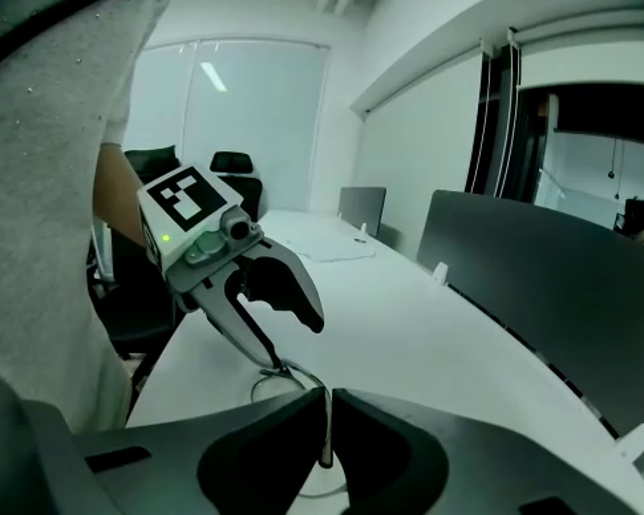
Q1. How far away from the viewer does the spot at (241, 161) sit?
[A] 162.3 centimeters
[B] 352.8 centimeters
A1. [A]

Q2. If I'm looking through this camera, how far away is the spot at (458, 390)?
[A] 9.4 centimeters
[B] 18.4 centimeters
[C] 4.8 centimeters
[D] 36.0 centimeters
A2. [B]

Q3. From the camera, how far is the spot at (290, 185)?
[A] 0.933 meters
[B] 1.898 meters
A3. [B]

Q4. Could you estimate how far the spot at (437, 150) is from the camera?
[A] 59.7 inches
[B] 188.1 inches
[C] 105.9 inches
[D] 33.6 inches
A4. [D]

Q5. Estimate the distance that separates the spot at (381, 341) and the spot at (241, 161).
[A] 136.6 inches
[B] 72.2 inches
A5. [B]

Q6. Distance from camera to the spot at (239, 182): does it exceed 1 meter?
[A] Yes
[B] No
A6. [A]

